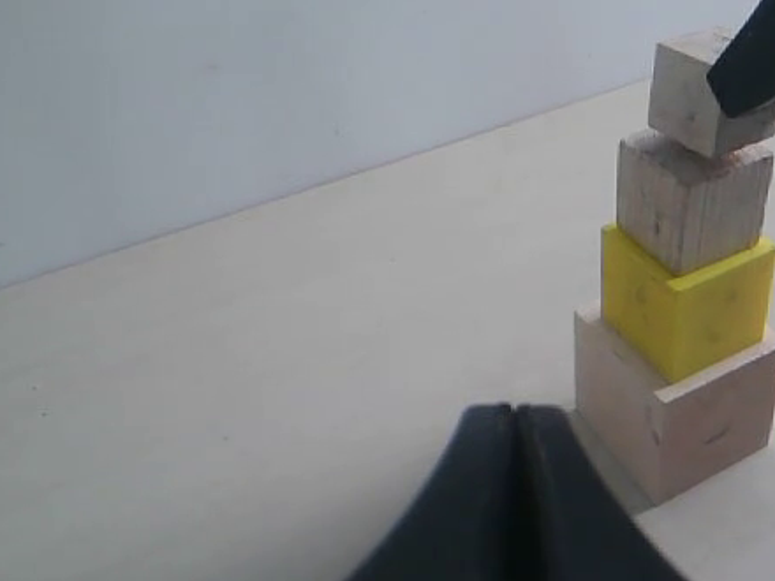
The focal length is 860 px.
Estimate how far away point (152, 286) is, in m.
0.572
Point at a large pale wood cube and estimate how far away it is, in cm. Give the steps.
Location: (675, 435)
Edge pixels: (575, 396), (772, 426)
Span in pixels = √((772 - 575)² + (426 - 396)²) = 199 px
Physical span ≈ 10.0 cm
Depth = focal length × physical span / span in pixels = 860 × 10.0 / 199 = 43.2 cm
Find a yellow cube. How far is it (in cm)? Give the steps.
Location: (689, 321)
Edge pixels: (602, 300), (767, 314)
Span in pixels = √((767 - 602)² + (314 - 300)²) = 166 px
Physical span ≈ 7.5 cm
Depth = focal length × physical span / span in pixels = 860 × 7.5 / 166 = 38.9 cm
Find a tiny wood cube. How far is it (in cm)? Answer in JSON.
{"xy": [686, 111], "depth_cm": 33.0}
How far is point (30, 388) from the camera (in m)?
0.504
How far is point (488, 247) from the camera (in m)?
0.593
